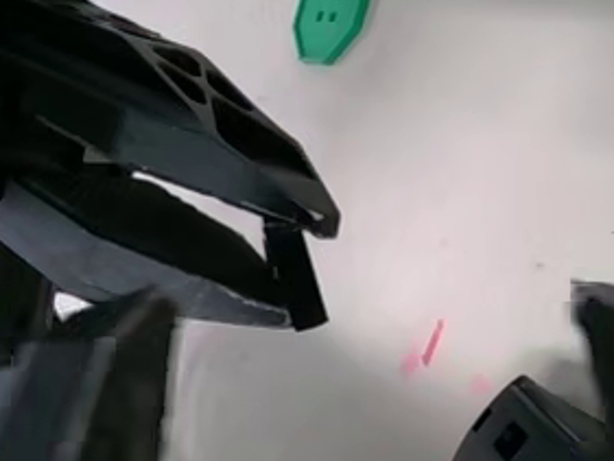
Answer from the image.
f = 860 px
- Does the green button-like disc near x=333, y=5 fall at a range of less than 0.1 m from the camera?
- No
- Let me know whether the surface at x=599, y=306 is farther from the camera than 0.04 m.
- Yes
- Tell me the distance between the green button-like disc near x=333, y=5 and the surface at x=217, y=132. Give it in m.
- About 0.213 m
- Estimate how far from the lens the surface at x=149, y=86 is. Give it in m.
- About 0.134 m
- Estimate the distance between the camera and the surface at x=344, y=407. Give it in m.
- About 0.274 m
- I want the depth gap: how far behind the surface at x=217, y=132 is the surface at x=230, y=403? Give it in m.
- About 0.202 m
